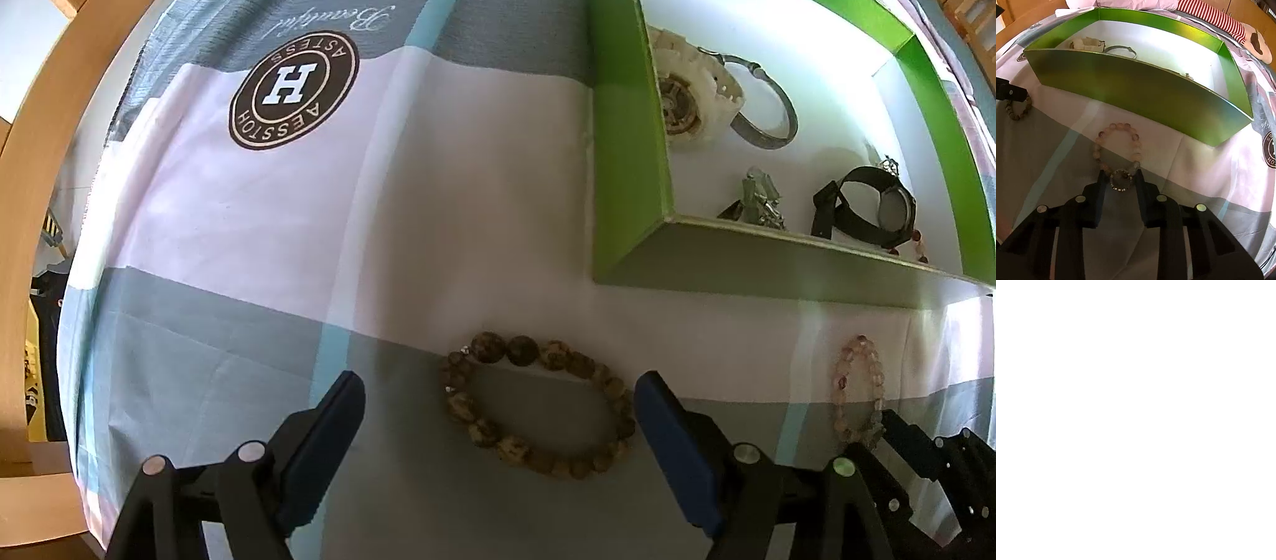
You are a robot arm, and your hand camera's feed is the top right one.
checking depth order, the green box at pixel <1145, 94> or pixel <1160, 119> nearer the camera? Tell me briefly. It's the green box at pixel <1145, 94>.
How far back from the lens is pixel <1070, 32>? In mm, please. Tell me briefly. Close to 154 millimeters.
how far apart pixel <1126, 219> and the green box at pixel <1145, 94>
In mm, please. Tell me briefly. They're about 120 millimeters apart.
What's the as-the-crow-flies distance from pixel <1182, 60> to pixel <1205, 111>? In mm, please. Tell me briefly. About 168 millimeters apart.
From the camera's point of view, which is nearer: pixel <1182, 60> or pixel <1210, 184>? Tell me briefly. Pixel <1210, 184>, I think.
